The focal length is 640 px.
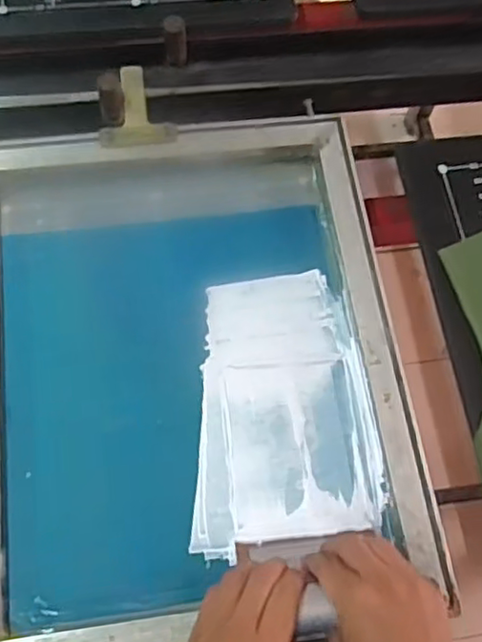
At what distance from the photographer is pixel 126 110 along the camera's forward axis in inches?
27.36

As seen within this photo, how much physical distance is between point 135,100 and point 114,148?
2.20 inches

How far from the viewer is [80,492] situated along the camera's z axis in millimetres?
580

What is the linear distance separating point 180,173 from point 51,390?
10.83 inches

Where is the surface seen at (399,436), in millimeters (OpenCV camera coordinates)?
(143, 106, 581)

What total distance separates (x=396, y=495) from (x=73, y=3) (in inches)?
26.34

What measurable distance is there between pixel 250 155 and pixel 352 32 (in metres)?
0.213

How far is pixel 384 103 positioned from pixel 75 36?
371 mm

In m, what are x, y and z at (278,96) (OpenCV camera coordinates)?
(0.043, -0.260, 0.762)

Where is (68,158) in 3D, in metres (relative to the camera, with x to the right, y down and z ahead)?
(-0.183, -0.170, 0.684)

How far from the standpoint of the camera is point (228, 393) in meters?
0.613

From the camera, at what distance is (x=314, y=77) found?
757mm

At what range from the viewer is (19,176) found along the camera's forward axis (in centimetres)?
67.2

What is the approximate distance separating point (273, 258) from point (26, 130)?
33.1 cm

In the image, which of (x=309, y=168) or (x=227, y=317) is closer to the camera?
(x=227, y=317)

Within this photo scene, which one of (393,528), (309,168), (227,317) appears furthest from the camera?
(309,168)

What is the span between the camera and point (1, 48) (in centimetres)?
76.4

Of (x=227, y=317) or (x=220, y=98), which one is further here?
(x=220, y=98)

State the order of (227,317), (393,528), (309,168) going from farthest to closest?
(309,168), (227,317), (393,528)

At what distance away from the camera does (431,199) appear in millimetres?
712

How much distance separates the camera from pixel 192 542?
56.2cm

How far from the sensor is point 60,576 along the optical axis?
0.550 meters

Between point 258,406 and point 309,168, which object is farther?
point 309,168
